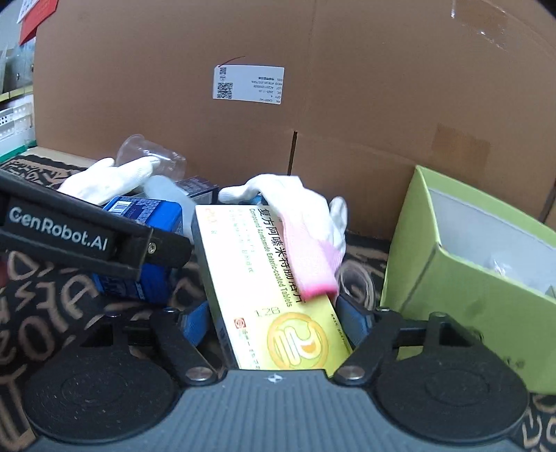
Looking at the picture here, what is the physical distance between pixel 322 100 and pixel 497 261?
260mm

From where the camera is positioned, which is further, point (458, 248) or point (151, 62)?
point (151, 62)

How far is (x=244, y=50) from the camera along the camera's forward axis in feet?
0.721

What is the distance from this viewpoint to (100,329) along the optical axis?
0.235ft

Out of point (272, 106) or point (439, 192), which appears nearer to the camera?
point (439, 192)

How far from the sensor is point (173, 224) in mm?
151

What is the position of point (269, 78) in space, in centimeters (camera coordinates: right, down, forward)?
(-0.7, -16.2, 23.1)

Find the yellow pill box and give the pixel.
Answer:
[274,295]

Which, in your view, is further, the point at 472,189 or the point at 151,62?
the point at 151,62

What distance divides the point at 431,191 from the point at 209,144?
25.3 cm

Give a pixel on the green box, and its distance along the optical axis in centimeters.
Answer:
(452, 289), 10.8 centimeters

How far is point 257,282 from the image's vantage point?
0.413ft

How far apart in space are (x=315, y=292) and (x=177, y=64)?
29.7cm

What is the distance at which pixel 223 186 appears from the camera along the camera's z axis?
0.312 metres

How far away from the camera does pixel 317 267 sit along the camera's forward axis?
0.136 m

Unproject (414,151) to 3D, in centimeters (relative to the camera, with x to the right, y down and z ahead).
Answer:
(14.0, -8.7, 22.6)

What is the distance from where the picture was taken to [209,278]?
0.124m

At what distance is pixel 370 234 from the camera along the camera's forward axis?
0.938ft

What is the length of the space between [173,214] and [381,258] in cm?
20.0
